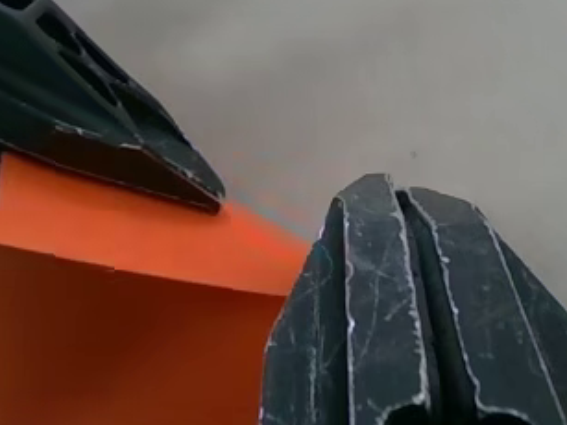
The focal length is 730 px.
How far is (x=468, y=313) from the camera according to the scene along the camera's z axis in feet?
0.21

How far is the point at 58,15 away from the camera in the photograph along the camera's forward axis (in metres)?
0.11

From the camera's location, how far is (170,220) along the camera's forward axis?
0.12 meters

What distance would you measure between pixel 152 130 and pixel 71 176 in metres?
0.01

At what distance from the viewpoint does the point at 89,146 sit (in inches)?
4.12

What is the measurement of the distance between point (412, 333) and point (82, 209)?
0.195 ft

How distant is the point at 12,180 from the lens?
0.10 m

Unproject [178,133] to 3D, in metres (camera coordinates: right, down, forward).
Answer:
(-0.017, -0.013, 0.121)

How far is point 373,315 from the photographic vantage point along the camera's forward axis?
0.215 feet

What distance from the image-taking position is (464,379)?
0.06 meters

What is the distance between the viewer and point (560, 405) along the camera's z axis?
0.06 metres

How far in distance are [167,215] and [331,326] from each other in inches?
2.27

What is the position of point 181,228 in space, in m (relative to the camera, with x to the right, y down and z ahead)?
(-0.016, 0.002, 0.119)

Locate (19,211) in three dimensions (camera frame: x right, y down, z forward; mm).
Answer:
(-35, 0, 101)

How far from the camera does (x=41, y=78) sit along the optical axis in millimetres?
101
